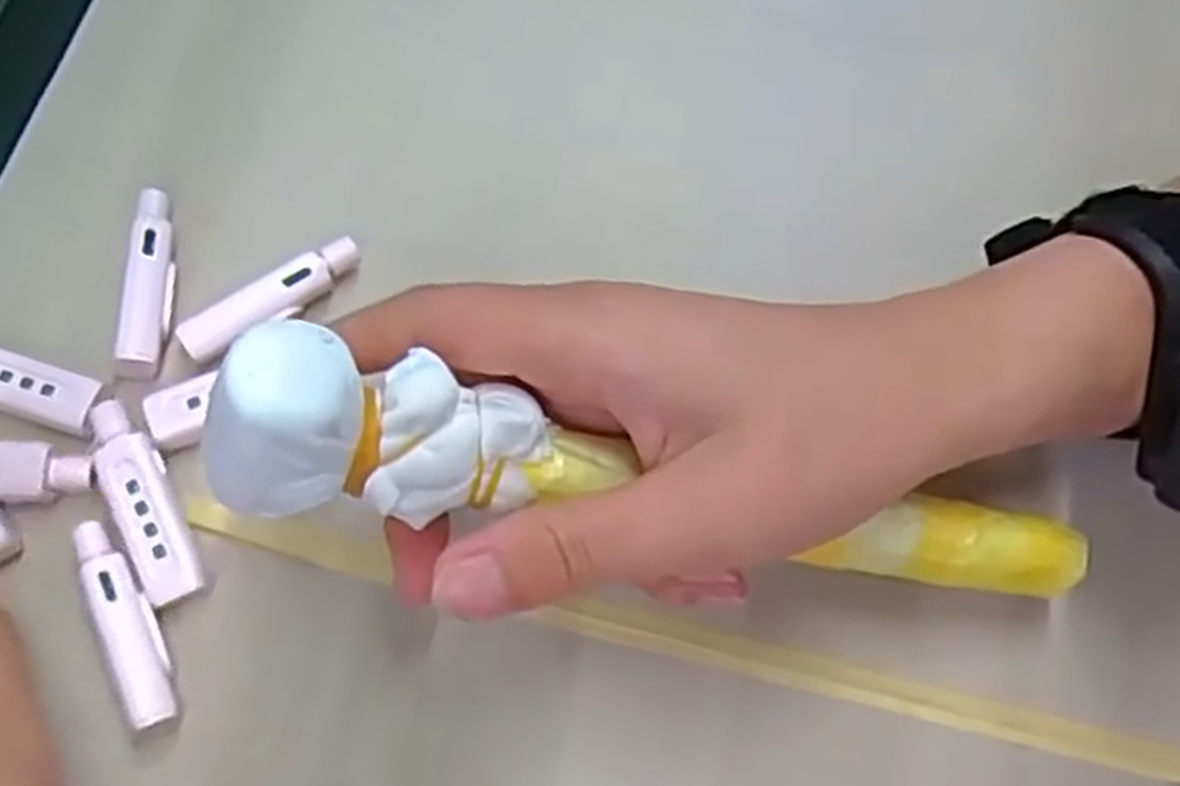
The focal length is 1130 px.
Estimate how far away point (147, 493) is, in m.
0.294
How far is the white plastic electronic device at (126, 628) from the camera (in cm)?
29.0
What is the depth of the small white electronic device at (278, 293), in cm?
32.5
